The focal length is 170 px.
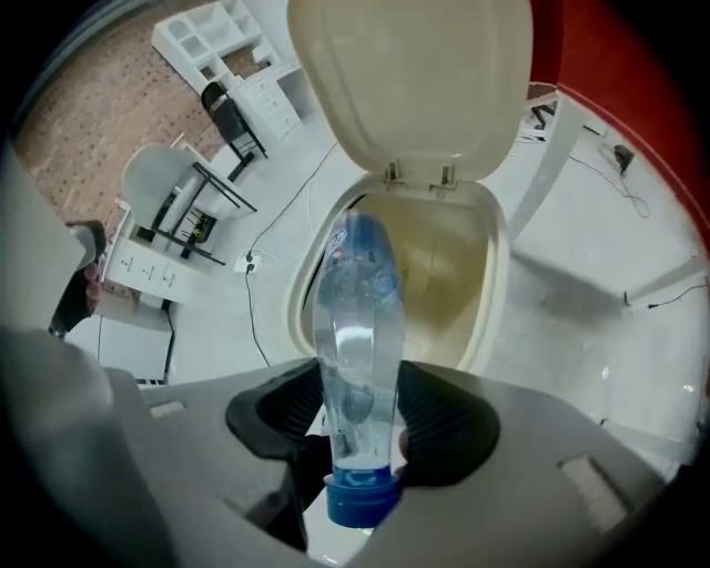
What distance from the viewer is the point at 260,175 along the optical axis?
1.24 metres

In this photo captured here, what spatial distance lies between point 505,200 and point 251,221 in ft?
4.63

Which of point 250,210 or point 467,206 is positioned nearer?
point 467,206

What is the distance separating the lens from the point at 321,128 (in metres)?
1.20

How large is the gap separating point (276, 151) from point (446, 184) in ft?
6.22

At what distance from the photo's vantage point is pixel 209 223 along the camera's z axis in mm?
1234

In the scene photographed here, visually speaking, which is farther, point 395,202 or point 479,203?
point 395,202

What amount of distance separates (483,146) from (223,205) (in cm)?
191.1

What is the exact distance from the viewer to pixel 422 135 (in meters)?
0.12

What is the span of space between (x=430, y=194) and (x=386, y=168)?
2.41 inches

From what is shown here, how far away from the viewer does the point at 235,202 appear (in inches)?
46.70

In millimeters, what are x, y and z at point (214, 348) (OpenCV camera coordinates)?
(-840, 399, 757)

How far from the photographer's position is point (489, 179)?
552 millimetres

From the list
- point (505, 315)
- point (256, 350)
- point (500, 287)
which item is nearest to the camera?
point (500, 287)

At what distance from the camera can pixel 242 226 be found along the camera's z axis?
1022mm

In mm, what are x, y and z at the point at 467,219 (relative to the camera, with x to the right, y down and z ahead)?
(133, -75, 178)

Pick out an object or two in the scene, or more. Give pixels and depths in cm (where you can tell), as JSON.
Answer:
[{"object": "clear bottle", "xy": [357, 333]}, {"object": "raised lid", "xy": [411, 78]}, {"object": "bin", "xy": [488, 277], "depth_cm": 13.3}]

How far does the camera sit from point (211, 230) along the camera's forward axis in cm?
124.6
